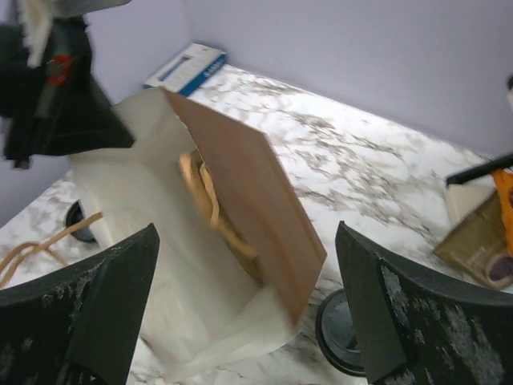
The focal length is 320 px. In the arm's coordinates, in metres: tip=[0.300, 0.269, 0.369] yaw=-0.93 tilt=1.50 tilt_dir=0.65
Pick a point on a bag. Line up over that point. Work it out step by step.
Bag: at (122, 188)
Going straight down, the gripper lands at: (285, 357)
Error right in the image ≈ -0.128 m
Error up in the image ≈ 0.101 m
Image right, in the arm's axes = (cos(yaw), sin(yaw)) = (cos(-0.93), sin(-0.93)) = (0.598, -0.802)
Image up, in the arm's axes = (-sin(yaw), cos(yaw)) = (0.802, 0.598)
Move = error right × image right + error up × image up = -0.128 × (0.598, -0.802) + 0.101 × (0.802, 0.598) = (0.004, 0.163) m
New position = tip + move = (0.300, 0.269) + (0.004, 0.163) = (0.304, 0.432) m
Distance to move = √(0.004² + 0.163²) = 0.163 m
Already lined up (within 0.02 m)? 0.163 ≥ 0.02, so no
